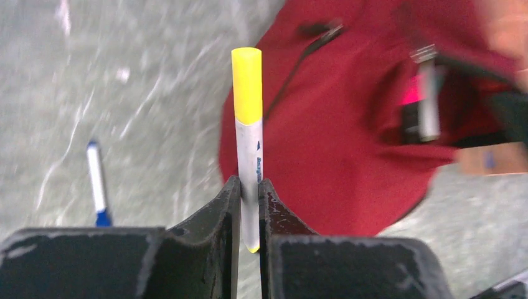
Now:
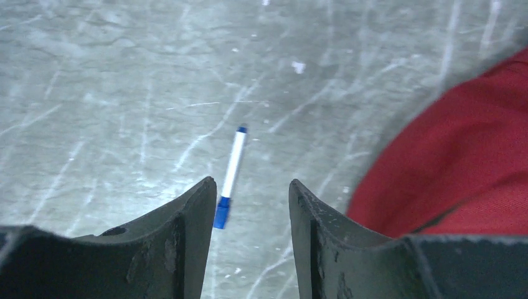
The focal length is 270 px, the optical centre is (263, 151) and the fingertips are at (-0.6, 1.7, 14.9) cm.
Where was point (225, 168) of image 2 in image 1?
[90, 186]
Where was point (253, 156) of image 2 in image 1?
[114, 164]
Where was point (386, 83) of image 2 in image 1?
[206, 65]
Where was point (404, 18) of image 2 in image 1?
[197, 12]
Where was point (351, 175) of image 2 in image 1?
[211, 147]
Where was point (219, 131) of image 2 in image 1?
[70, 154]
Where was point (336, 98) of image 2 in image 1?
[169, 89]
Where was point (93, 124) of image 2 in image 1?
out of view
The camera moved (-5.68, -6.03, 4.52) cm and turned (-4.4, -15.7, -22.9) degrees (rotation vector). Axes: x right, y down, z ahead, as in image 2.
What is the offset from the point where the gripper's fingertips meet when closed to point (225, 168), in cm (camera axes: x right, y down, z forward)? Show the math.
Same point in image 1: (90, 186)
Lens distortion: small
Corrected for the turn = (90, 186) rotated by (4.4, 15.7, 22.9) degrees = (183, 115)
Shift in y = 115 − 168 = -53 px
Pixels from centre = 115 − 151 = -36 px
Depth = (focal length × move down − pixels from centre × move ahead) / shift = (270 × (-6.03) − (-36) × 4.52) / (-53) = (-1628.1 − (-162.72)) / (-53) = -1465.38 / (-53) = 27.6 cm
Right of the camera = (x − centre x) × depth / focal length = (225 − 263) × 27.6 / 270 = -3.9 cm
Down from the camera = (y − centre y) × depth / focal length = (168 − 151) × 27.6 / 270 = 1.7 cm
From the fingertips = (right, down, depth) − fingertips = (-3.9, 1.7, 27.6) − (-0.6, 1.7, 14.9) = (-3.3, 0.0, 12.7) cm
Would the fingertips close on that exact spot? no
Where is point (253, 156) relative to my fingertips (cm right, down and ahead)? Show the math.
Same point in image 1: (114, 164)
Lens distortion: small
Corrected for the turn = (114, 164) rotated by (4.4, 15.7, 22.9) degrees = (207, 104)
Shift in y = 104 − 156 = -52 px
Pixels from centre = 104 − 151 = -47 px
Depth = (focal length × move down − pixels from centre × move ahead) / shift = (270 × (-6.03) − (-47) × 4.52) / (-52) = (-1628.1 − (-212.44)) / (-52) = -1415.66 / (-52) = 27.2 cm
Right of the camera = (x − centre x) × depth / focal length = (253 − 263) × 27.2 / 270 = -1.0 cm
Down from the camera = (y − centre y) × depth / focal length = (156 − 151) × 27.2 / 270 = 0.5 cm
From the fingertips = (right, down, depth) − fingertips = (-1.0, 0.5, 27.2) − (-0.6, 1.7, 14.9) = (-0.4, -1.2, 12.3) cm
Would the fingertips close on that exact spot? no
